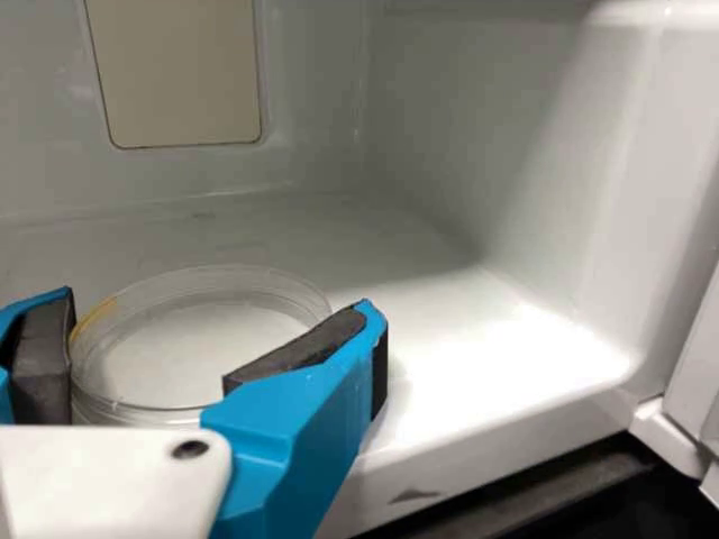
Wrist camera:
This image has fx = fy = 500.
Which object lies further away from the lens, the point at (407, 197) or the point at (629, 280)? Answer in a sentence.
Out of the point at (407, 197) and the point at (629, 280), the one further from the camera is the point at (407, 197).
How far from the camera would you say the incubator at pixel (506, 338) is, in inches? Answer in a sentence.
Along the camera's viewing axis, the incubator at pixel (506, 338) is 8.8 in out.
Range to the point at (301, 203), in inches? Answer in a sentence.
In camera coordinates, the point at (301, 203) has a depth of 14.8 in.
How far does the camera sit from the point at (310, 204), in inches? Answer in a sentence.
The distance from the camera to the point at (310, 204) is 14.7 in.
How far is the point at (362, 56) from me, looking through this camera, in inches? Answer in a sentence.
Seen from the camera, the point at (362, 56) lies at a depth of 14.1 in.
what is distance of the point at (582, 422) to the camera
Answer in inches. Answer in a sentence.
The point at (582, 422) has a depth from the camera of 8.1 in.
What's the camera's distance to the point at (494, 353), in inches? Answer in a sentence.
In this image, the depth of the point at (494, 353) is roughly 8.5 in.
